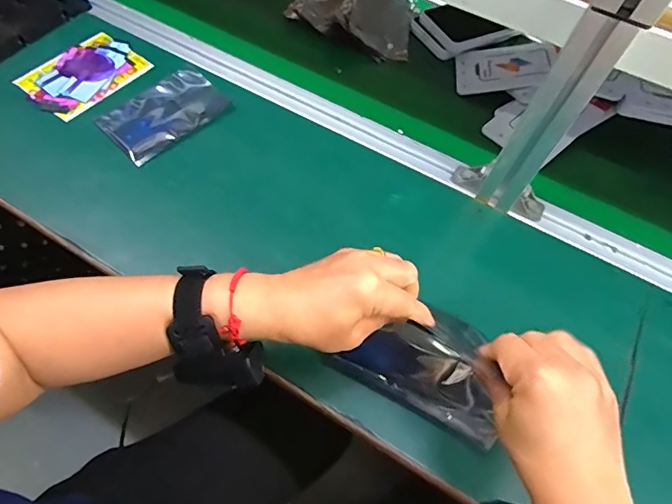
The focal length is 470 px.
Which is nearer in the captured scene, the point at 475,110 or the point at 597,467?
the point at 597,467

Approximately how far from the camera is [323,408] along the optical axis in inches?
16.12

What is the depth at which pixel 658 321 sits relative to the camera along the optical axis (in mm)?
494

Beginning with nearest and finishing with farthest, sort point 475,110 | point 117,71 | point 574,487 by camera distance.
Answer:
point 574,487
point 117,71
point 475,110

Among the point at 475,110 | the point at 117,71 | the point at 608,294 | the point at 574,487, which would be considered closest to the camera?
the point at 574,487

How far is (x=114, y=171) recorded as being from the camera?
1.671 ft

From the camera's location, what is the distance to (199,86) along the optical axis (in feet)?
1.899

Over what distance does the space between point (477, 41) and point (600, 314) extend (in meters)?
0.414

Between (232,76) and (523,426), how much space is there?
52.4 centimetres

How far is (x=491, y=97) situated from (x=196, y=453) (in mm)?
576

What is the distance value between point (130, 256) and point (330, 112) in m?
0.307

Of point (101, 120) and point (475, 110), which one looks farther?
point (475, 110)

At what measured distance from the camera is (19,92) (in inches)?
21.88

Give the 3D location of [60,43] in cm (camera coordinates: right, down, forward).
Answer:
(-36.7, -27.7, 59.6)

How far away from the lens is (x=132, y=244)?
463mm

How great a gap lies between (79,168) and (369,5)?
476mm

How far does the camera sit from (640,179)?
0.647 m

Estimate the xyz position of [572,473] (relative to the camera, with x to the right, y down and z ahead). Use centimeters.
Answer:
(13.6, 12.8, 28.3)

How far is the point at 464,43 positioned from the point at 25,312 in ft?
2.095

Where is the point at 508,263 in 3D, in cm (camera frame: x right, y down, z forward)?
(18.3, 1.2, 52.1)

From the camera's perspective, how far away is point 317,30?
27.24 inches

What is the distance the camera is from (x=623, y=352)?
47.3cm

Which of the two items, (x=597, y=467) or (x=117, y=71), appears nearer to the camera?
(x=597, y=467)
